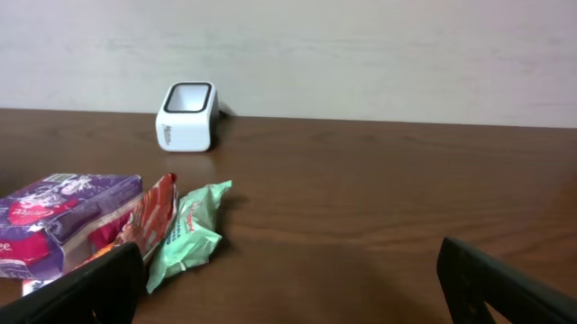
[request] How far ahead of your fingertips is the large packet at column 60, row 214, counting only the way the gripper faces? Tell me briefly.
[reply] Still 13.2 centimeters.
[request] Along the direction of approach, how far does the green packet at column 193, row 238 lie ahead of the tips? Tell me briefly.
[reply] 13.8 centimeters forward.
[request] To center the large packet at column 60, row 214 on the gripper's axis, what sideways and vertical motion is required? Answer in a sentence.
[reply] It's 19.2 centimeters left and 7.3 centimeters down in the gripper's frame.
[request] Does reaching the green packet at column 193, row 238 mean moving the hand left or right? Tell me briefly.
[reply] Looks like left.
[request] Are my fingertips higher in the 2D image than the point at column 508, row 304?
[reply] Yes.
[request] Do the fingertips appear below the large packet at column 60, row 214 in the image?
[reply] Yes.
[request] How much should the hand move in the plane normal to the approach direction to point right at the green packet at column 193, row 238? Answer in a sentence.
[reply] It's 8.5 centimeters left and 10.3 centimeters down in the gripper's frame.
